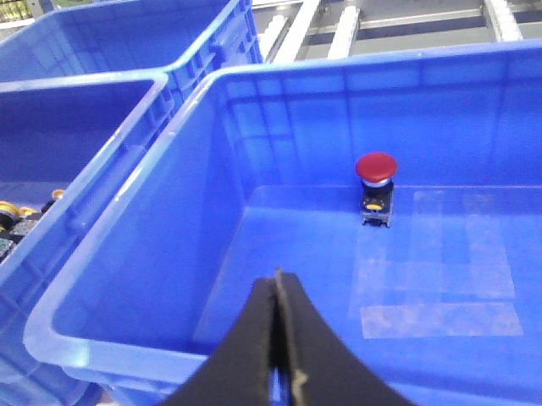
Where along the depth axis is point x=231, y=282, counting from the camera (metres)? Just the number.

0.433

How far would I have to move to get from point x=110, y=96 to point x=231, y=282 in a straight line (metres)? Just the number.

0.264

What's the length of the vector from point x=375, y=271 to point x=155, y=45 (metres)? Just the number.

0.633

